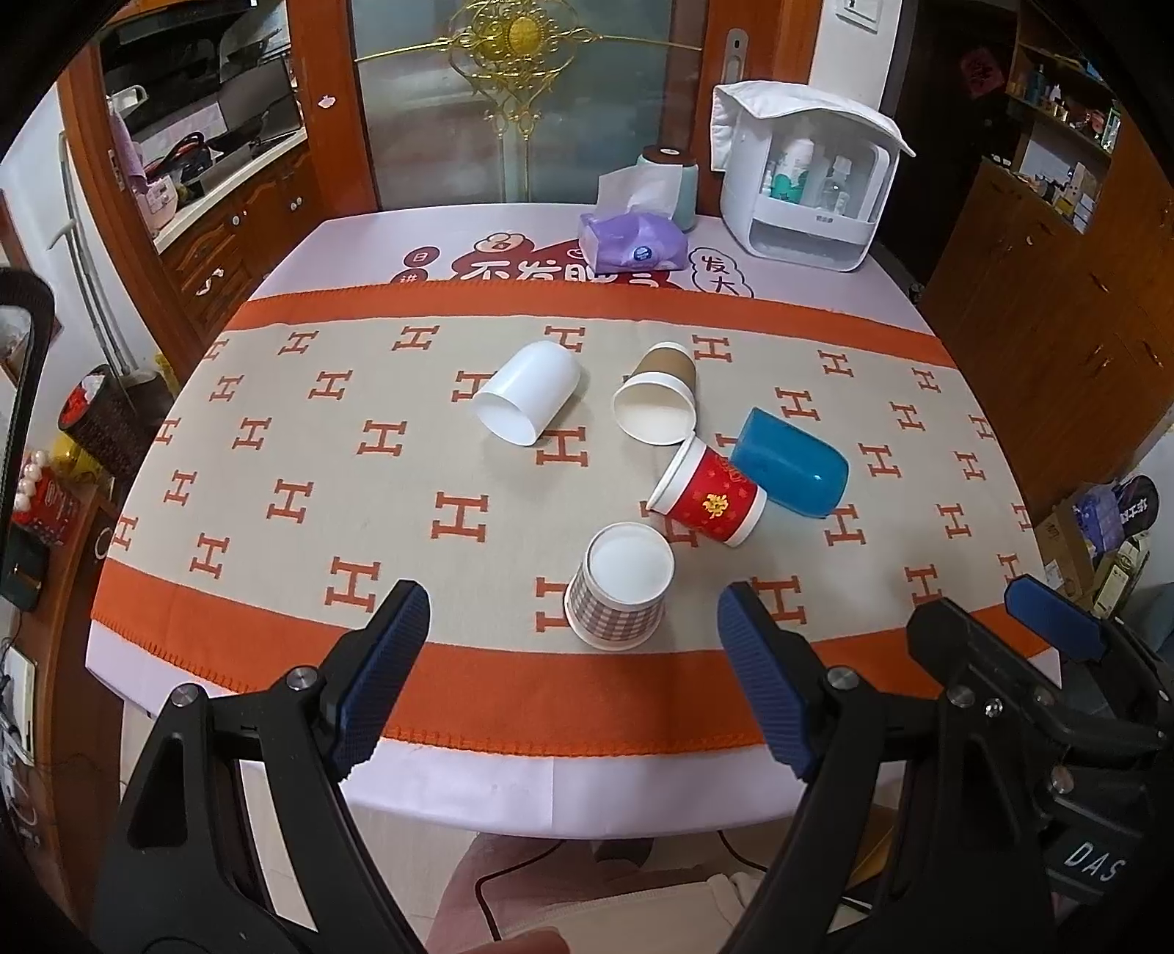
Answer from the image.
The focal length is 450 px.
What's the minimum gripper opening that fits around the white cup at x=536, y=382?
1. 148 millimeters 2. 64 millimeters 3. 42 millimeters 4. 97 millimeters
2. 64 millimeters
The length of the white cup at x=536, y=382 is what?
1. 46 millimeters 2. 105 millimeters 3. 70 millimeters 4. 31 millimeters
2. 105 millimeters
Estimate the red paper cup at x=698, y=492's real width, not how big it looks in the image.
1. 31 millimeters 2. 57 millimeters
2. 57 millimeters
For the log: distance between the blue plastic cup at x=800, y=472 and the red paper cup at x=698, y=492?
1. 104 millimeters 2. 52 millimeters 3. 209 millimeters
1. 104 millimeters
